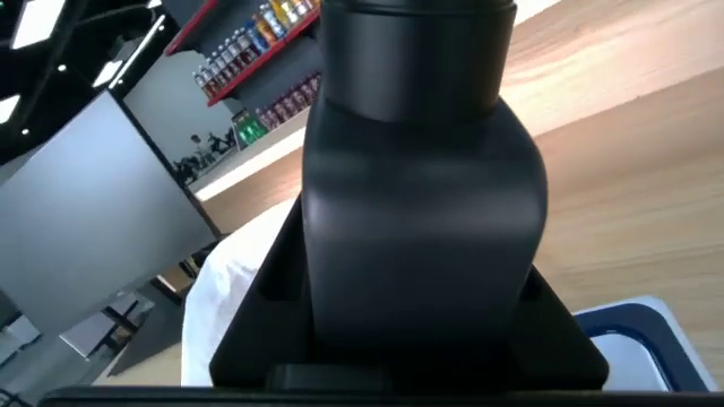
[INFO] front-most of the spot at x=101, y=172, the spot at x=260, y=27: the spot at x=101, y=172
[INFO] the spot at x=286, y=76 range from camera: 2.28 meters
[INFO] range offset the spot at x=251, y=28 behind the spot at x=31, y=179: 1.55 meters
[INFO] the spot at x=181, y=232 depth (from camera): 0.61 meters
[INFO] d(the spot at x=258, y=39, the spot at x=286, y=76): 0.26 meters
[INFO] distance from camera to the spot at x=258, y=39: 2.18 meters
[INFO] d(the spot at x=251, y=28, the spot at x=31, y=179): 1.84 meters
